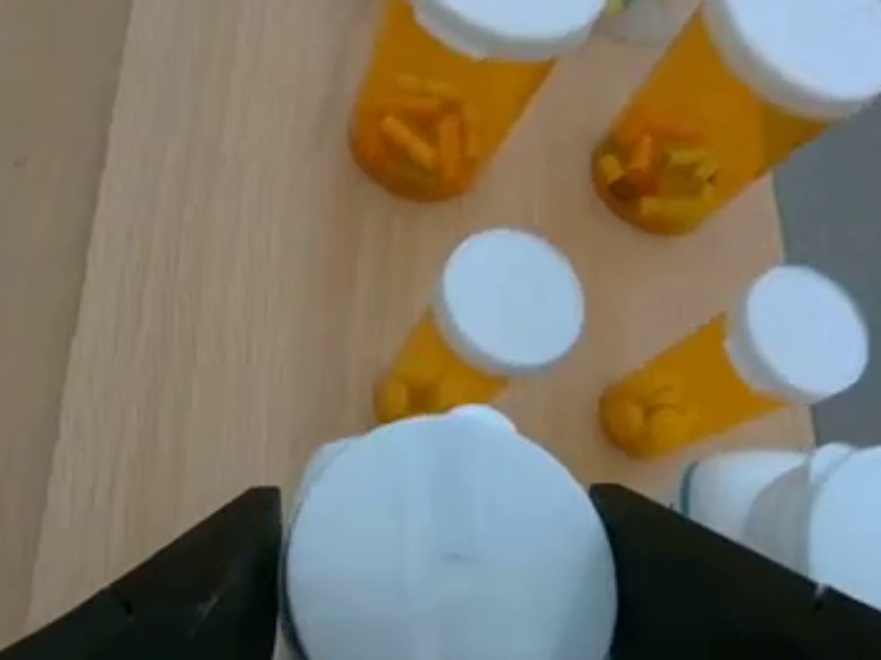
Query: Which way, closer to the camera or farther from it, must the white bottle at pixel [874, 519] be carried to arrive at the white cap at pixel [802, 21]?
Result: Farther.
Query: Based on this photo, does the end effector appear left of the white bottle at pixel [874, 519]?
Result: Yes.
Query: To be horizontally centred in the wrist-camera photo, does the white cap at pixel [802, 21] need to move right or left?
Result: Left.
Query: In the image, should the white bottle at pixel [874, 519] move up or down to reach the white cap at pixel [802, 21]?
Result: Up.
